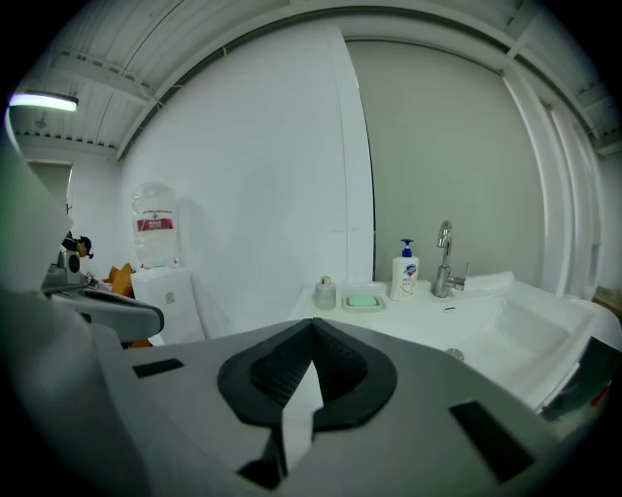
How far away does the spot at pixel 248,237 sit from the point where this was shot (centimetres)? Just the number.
63.2
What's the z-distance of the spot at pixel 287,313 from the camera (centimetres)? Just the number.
62.3
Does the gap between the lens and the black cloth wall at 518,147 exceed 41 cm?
not in view
